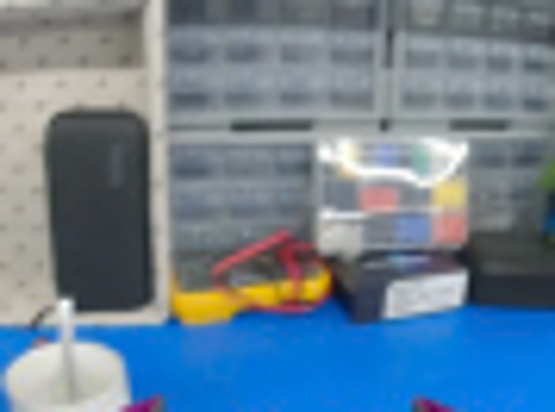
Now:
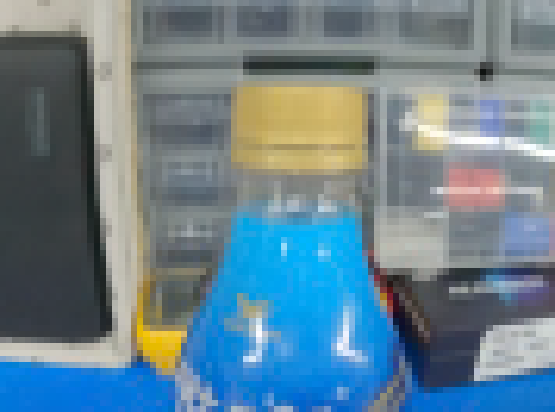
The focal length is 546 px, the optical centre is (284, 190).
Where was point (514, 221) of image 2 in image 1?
[406, 221]
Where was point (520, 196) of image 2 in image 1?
[410, 205]
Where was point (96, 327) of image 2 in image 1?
[141, 298]
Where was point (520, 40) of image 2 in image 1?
[408, 103]
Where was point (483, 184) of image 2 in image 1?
[384, 198]
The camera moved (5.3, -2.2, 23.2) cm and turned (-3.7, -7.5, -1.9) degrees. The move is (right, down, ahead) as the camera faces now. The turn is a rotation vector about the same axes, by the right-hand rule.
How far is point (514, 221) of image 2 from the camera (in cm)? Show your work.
Match in image 1: (406, 221)
Lens distortion: too large to triangulate
Depth by eye ≈ 39.1 cm
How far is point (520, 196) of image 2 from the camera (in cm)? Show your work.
Match in image 1: (410, 205)
Lens distortion: too large to triangulate
Depth by eye ≈ 39.1 cm
